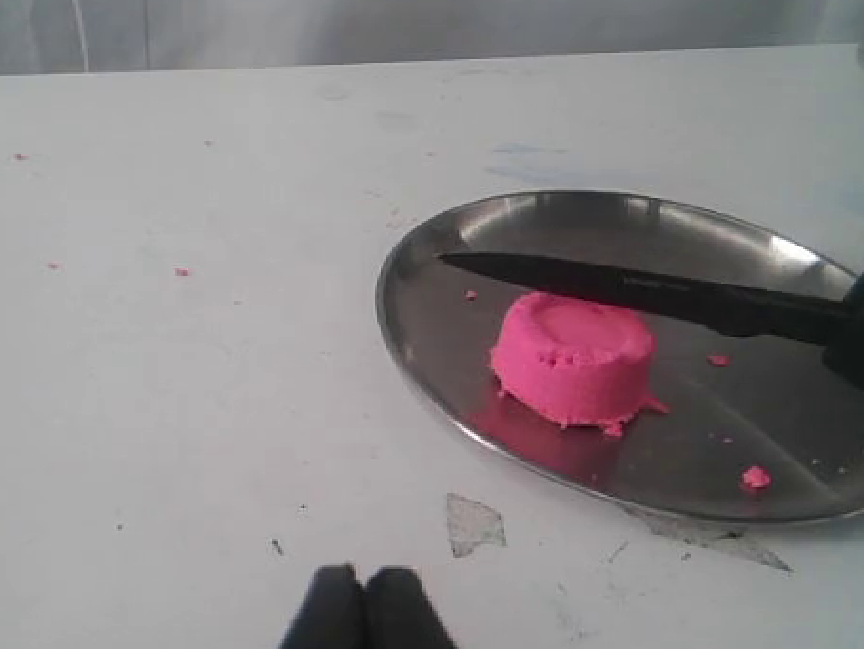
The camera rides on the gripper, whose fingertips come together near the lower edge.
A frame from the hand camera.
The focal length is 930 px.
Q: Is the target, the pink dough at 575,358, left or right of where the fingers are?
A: right
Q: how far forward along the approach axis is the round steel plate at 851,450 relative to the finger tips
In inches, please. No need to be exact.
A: about 10in
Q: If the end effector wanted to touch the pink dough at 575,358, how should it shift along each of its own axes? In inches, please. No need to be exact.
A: 3in right / 2in down / 10in forward
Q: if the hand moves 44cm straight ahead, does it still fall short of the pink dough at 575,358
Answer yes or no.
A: no
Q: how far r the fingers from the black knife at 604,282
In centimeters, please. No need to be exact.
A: about 29cm
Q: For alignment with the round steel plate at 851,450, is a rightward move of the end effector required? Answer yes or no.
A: yes
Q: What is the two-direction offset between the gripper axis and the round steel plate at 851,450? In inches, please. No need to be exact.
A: 8in right / 3in down
